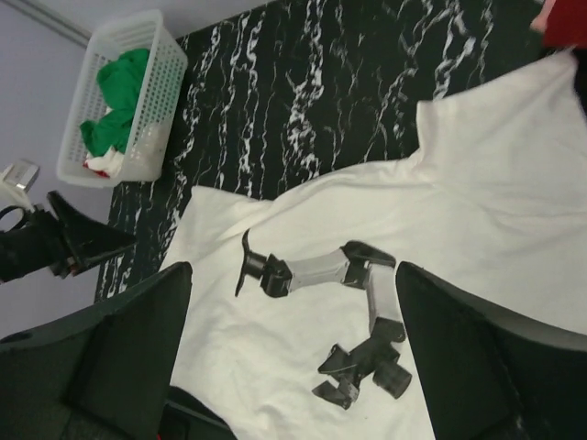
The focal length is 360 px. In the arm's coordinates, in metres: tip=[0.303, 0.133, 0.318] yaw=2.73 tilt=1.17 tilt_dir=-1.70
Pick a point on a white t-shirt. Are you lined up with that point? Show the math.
White t-shirt: at (483, 208)
Going straight down, the gripper lands at: (449, 289)
Offset right in the image ≈ 0.046 m
Offset up in the image ≈ 0.089 m
Image right, in the arm's axes = (cos(yaw), sin(yaw)) = (cos(2.73), sin(2.73)) = (-0.916, 0.400)
Image up, in the arm's axes = (-sin(yaw), cos(yaw)) = (-0.400, -0.916)
Move = offset right * image right + offset up * image up = 0.046 * (-0.916, 0.400) + 0.089 * (-0.400, -0.916) = (-0.078, -0.063) m
Goal = tip + move = (0.303, 0.133) + (-0.078, -0.063) = (0.225, 0.070) m
Length of the move = sqrt((-0.078)^2 + (-0.063)^2) = 0.100 m
Lined up (within 0.02 m)? 0.100 >= 0.02, so no
